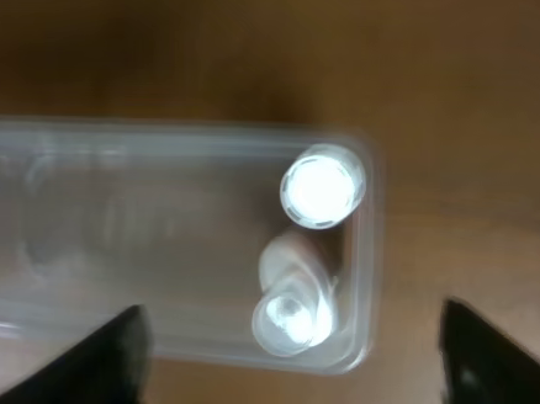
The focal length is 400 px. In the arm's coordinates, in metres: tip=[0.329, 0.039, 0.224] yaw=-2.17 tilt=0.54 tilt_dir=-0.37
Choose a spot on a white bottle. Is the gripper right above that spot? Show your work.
White bottle: at (290, 309)
Where the gripper would land: (314, 262)
Gap right in the image ≈ -0.011 m
Gap up in the image ≈ -0.020 m
Image right, in the arm's axes = (cos(yaw), sin(yaw)) = (cos(-2.17), sin(-2.17)) = (-0.564, -0.826)
Image up, in the arm's axes = (-sin(yaw), cos(yaw)) = (0.826, -0.564)
Move = gap right × image right + gap up × image up = -0.011 × (-0.564, -0.826) + (-0.020) × (0.826, -0.564) = (-0.010, 0.020) m
New position = tip + move = (0.329, 0.039) + (-0.010, 0.020) = (0.319, 0.059) m
Length of the move = √((-0.010)² + 0.020²) = 0.022 m
Lined up (within 0.02 m)? 0.022 ≥ 0.02, so no
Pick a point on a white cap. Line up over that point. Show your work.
White cap: at (322, 187)
Where the gripper would land: (314, 262)
Gap right in the image ≈ 0.007 m
Gap up in the image ≈ 0.041 m
Image right, in the arm's axes = (cos(yaw), sin(yaw)) = (cos(-2.17), sin(-2.17)) = (-0.564, -0.826)
Image up, in the arm's axes = (-sin(yaw), cos(yaw)) = (0.826, -0.564)
Move = gap right × image right + gap up × image up = 0.007 × (-0.564, -0.826) + 0.041 × (0.826, -0.564) = (0.030, -0.029) m
New position = tip + move = (0.329, 0.039) + (0.030, -0.029) = (0.359, 0.010) m
Length of the move = √(0.030² + (-0.029)²) = 0.042 m
Lined up before moving (within 0.02 m)? 0.042 ≥ 0.02, so no
